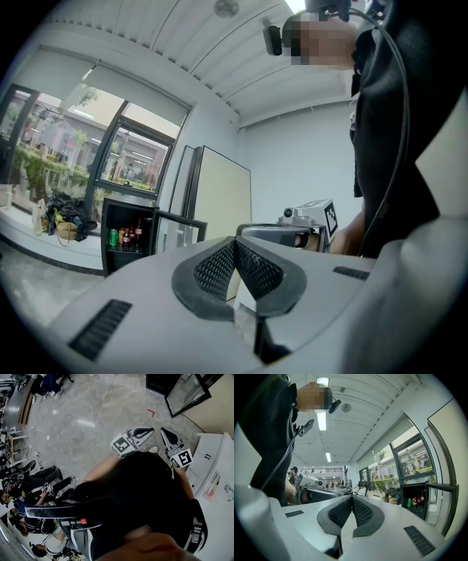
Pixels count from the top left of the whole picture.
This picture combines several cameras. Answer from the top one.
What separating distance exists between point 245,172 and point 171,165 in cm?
106.3

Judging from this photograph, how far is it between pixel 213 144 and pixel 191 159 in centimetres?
51.7

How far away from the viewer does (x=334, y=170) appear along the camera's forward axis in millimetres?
1003

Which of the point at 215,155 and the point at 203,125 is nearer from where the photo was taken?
the point at 215,155

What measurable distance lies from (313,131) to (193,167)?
5.469 ft

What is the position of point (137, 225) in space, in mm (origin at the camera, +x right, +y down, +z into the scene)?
(-777, 329, 690)

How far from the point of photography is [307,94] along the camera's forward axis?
118.6 centimetres

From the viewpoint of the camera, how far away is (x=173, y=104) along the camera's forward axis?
1354 millimetres

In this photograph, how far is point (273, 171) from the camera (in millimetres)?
1525

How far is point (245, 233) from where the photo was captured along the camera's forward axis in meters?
0.14

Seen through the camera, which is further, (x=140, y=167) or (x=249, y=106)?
(x=249, y=106)

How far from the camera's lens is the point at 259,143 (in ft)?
5.88

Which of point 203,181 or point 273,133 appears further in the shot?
point 273,133

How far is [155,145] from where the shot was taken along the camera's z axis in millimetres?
1335

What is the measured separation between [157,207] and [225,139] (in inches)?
62.95

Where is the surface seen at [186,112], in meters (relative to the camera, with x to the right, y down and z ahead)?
(-0.790, -1.189, 1.529)

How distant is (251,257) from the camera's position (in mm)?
78

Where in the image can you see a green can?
[113,236]
